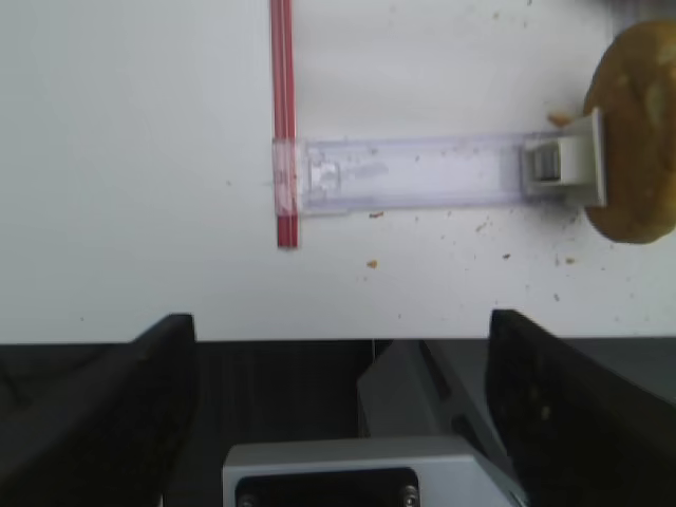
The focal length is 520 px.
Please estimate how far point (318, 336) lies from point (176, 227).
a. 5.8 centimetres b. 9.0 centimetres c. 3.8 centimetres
b.
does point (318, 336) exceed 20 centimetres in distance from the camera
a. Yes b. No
a.
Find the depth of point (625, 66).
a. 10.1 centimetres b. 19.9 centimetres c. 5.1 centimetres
b.
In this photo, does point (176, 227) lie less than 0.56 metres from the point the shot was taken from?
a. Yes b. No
a.
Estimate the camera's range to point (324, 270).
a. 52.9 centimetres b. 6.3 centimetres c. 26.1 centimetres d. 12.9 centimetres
c.
